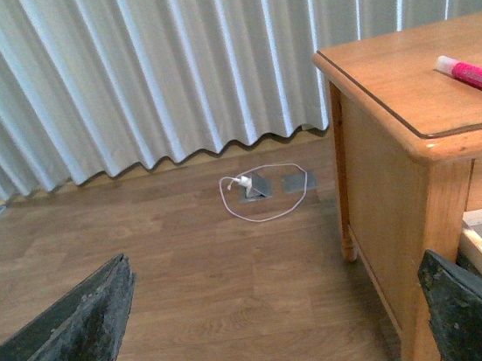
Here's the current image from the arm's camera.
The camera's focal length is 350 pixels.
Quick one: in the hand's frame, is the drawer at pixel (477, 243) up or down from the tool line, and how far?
138 mm down.
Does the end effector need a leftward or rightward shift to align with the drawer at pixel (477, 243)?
Right.
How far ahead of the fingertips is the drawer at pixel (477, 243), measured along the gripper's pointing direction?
Approximately 193 mm.
